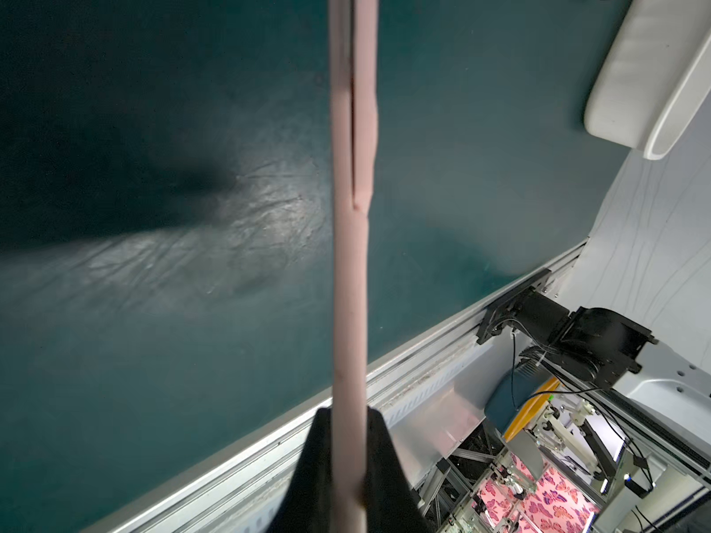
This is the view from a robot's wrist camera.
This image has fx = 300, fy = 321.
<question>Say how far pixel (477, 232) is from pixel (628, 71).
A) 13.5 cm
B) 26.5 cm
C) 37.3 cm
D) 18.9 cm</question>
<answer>D) 18.9 cm</answer>
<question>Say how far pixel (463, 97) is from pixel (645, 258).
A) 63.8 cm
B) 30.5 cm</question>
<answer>A) 63.8 cm</answer>
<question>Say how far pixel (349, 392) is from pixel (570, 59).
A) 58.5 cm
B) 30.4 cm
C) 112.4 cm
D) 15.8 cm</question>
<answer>B) 30.4 cm</answer>
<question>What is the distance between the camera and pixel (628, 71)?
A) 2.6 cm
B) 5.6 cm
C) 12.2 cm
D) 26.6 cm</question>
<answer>D) 26.6 cm</answer>
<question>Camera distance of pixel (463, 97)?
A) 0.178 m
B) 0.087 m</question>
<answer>A) 0.178 m</answer>
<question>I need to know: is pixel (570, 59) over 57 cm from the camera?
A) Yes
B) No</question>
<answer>B) No</answer>
